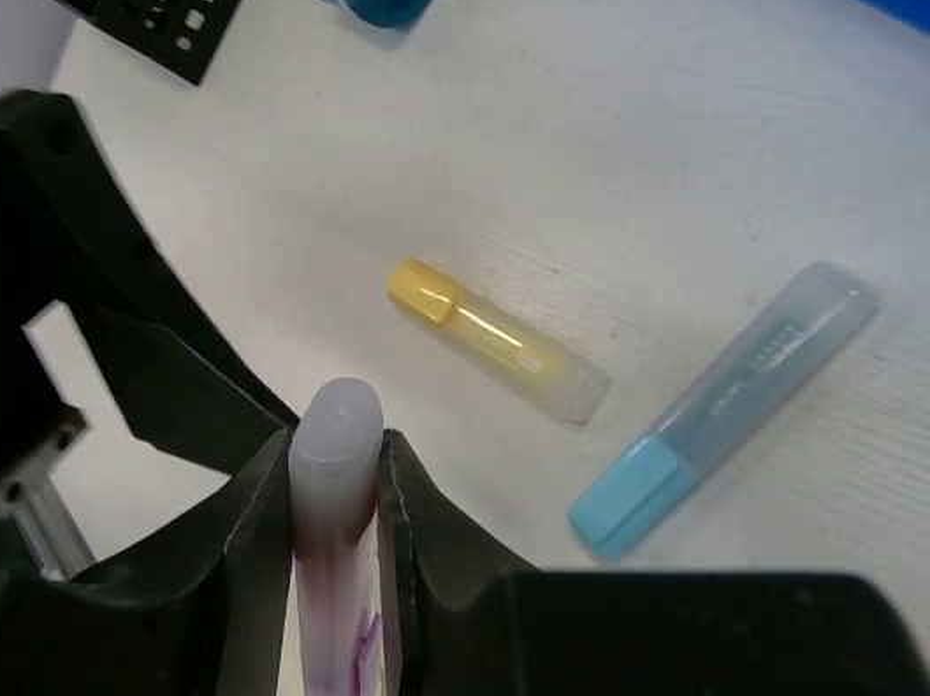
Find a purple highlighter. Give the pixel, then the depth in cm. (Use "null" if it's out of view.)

(336, 552), 12.8 centimetres

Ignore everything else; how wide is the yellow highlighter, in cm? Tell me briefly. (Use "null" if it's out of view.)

2.2 centimetres, roughly.

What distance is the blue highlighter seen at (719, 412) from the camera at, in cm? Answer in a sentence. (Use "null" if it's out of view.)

Its depth is about 21.7 centimetres.

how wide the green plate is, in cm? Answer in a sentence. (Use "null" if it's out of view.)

null

